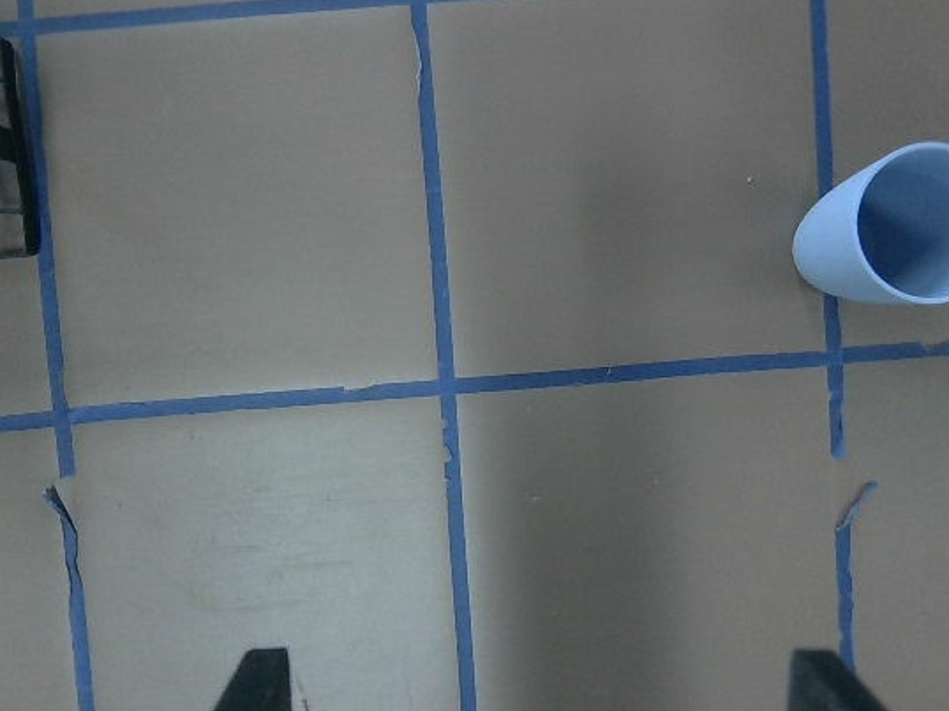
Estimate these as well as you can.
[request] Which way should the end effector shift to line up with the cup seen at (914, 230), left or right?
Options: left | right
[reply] right
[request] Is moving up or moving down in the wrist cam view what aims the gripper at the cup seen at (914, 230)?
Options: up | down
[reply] up
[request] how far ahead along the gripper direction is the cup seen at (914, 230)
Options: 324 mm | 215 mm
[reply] 324 mm
